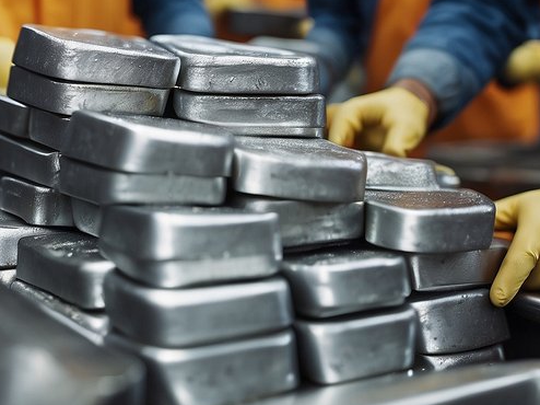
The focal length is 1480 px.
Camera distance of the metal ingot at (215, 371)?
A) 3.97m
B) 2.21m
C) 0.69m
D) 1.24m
D) 1.24m

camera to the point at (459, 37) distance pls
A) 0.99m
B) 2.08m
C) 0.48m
B) 2.08m

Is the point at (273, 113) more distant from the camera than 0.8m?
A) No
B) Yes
B) Yes

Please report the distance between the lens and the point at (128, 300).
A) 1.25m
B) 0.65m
A) 1.25m

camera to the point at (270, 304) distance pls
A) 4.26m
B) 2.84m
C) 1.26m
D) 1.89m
C) 1.26m

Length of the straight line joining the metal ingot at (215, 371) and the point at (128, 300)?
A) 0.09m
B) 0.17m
A) 0.09m

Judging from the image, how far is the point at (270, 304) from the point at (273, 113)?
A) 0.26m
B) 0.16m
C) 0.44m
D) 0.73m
A) 0.26m

